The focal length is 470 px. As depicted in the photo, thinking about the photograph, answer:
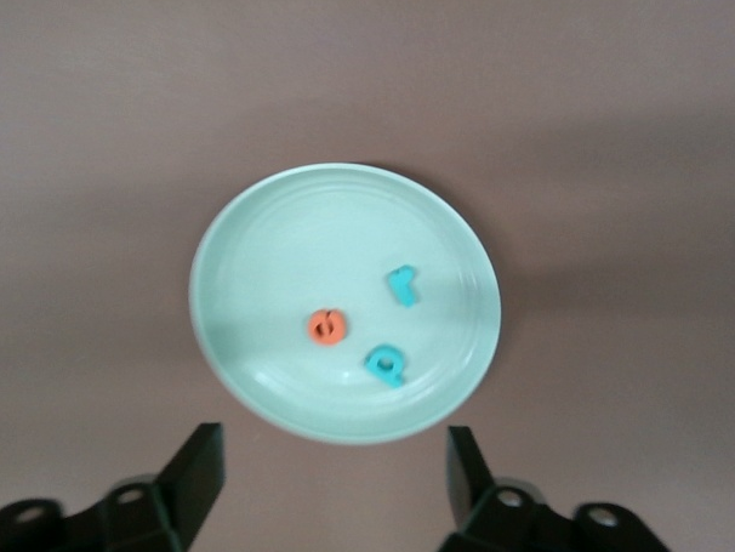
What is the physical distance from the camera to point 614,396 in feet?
1.07

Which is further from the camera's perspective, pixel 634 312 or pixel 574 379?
pixel 574 379

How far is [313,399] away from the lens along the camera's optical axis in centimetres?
34.9

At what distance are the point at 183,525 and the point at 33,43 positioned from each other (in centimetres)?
30.3

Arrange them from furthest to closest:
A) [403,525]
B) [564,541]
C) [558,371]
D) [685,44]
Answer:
[403,525] > [558,371] > [685,44] > [564,541]

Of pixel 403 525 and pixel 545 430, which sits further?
pixel 403 525

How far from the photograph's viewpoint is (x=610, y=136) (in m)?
0.27

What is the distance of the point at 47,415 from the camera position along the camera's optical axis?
1.303 ft

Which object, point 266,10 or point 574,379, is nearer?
point 266,10

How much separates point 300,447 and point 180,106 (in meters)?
0.27

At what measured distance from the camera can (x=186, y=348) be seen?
355 mm

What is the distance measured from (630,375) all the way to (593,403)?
0.03 metres

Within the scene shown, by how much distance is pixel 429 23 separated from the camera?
0.832 feet

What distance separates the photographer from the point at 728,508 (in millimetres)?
352

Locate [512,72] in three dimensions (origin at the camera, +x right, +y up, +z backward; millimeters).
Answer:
(80, 113, -258)

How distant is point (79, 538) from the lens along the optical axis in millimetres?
104

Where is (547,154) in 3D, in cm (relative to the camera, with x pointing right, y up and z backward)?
(10.5, 7.1, -27.2)

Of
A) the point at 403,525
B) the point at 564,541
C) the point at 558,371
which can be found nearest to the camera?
the point at 564,541

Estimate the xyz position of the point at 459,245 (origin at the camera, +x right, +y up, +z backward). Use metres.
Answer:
(0.055, 0.018, -0.285)

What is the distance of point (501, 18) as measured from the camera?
0.25 m

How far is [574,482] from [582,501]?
0.067ft

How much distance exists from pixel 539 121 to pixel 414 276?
11.8cm

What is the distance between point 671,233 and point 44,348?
457mm
